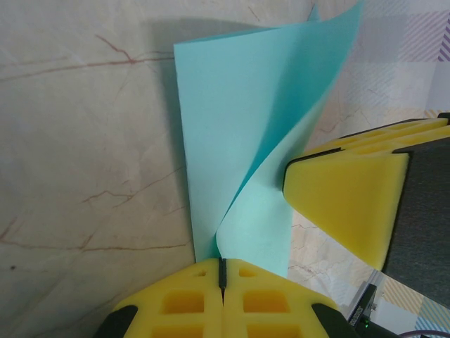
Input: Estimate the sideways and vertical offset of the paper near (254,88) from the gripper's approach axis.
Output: It's 9 millimeters to the right and 58 millimeters up.
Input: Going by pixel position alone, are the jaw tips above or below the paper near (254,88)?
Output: The jaw tips appear below the paper near (254,88) in the photo.
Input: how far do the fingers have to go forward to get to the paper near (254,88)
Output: Close to 18 millimeters.
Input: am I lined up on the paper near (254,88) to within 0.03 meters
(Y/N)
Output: N
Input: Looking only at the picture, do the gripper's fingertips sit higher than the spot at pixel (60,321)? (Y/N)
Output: Y.
